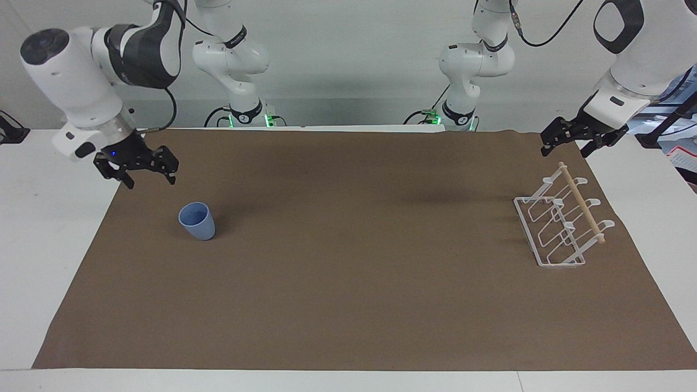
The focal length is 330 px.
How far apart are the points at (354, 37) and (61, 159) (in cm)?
127.3
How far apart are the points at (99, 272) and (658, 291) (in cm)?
152.1
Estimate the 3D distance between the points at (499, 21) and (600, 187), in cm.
64.0
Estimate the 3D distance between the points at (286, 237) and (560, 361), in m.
0.764
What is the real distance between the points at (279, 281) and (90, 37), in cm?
65.1
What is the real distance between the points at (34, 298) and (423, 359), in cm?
100.0
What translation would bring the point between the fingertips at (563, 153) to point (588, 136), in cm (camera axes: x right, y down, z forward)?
0.8, -2.5, -6.8
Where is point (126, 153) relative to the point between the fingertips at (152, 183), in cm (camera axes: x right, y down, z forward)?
2.5, -5.2, -12.9
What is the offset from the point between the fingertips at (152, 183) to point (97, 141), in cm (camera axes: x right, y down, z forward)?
1.1, -6.6, -18.4
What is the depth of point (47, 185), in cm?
107.3
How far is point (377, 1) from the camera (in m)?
1.470
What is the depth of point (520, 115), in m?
2.035
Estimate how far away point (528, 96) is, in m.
1.921
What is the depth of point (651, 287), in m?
0.921
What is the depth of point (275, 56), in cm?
166.3
